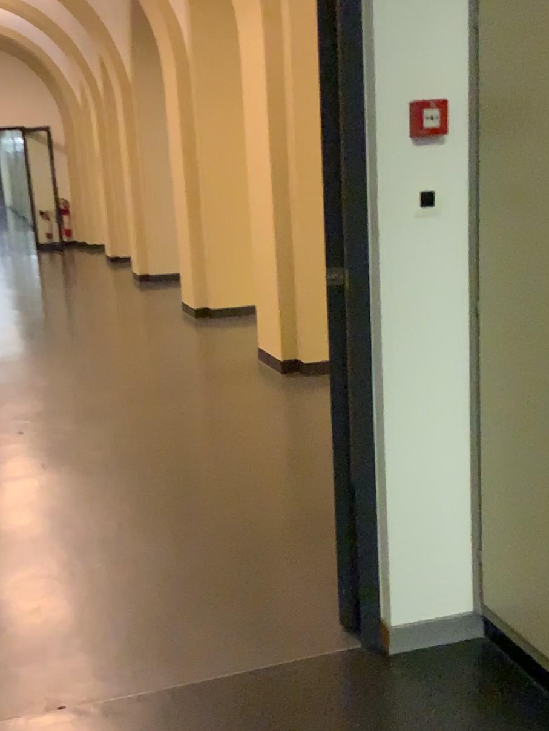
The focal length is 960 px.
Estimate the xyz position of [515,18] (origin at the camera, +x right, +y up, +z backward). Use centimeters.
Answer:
(56, 80, -226)

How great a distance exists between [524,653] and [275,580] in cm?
101

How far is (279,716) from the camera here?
2477mm

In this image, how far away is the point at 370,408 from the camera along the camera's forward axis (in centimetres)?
258

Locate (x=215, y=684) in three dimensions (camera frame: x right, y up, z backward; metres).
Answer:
(-0.16, -0.89, -2.66)

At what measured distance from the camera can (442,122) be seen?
2.51 meters

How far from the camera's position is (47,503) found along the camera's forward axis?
13.7 ft

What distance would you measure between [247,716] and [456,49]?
5.93 ft

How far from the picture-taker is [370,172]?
2486mm

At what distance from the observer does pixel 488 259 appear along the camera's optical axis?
251 centimetres

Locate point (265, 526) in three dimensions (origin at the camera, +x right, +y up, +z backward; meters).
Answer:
(-0.04, -0.64, -3.81)

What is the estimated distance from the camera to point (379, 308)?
2.55m

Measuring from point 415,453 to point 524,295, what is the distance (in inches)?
22.6

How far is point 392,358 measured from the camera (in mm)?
2592

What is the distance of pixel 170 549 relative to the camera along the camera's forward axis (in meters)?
3.64
